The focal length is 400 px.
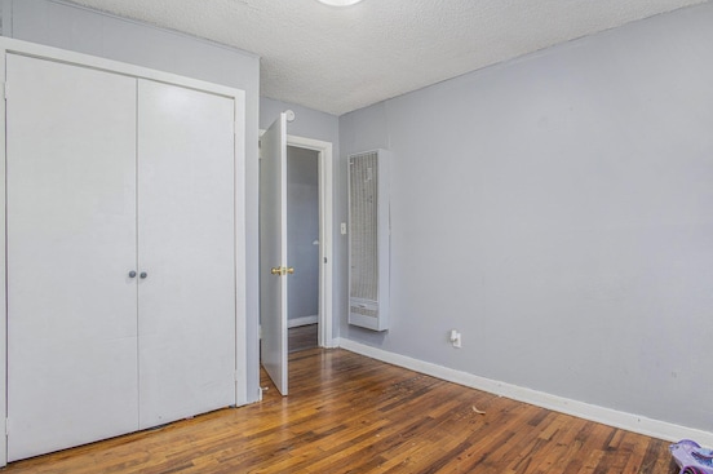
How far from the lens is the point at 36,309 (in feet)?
6.63

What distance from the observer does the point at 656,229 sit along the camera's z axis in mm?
2395

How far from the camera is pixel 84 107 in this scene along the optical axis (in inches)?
84.9

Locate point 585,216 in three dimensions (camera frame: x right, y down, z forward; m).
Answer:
(1.49, -0.13, 2.64)

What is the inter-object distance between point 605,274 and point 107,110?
125 inches

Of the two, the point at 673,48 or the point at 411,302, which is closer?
the point at 673,48

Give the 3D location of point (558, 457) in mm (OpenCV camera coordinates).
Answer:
(1070, 1175, 2131)

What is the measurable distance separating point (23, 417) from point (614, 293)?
3.44 metres

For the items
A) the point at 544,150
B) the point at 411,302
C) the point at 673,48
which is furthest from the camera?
the point at 411,302

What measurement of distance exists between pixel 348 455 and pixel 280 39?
2561 millimetres

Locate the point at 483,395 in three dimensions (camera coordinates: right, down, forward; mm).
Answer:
(949, 1194, 2992)

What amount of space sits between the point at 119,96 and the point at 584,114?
2898 mm

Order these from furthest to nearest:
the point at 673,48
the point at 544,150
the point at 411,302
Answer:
the point at 411,302 → the point at 544,150 → the point at 673,48

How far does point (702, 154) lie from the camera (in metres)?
2.27

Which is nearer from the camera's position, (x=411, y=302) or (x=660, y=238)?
(x=660, y=238)

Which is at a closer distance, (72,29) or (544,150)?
(72,29)

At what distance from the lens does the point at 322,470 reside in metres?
1.96

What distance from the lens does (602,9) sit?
2.33 m

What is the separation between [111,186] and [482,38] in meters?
2.49

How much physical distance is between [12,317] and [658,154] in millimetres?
3678

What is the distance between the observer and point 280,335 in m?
2.86

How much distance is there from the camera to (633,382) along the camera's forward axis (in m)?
2.45

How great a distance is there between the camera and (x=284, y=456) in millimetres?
2081
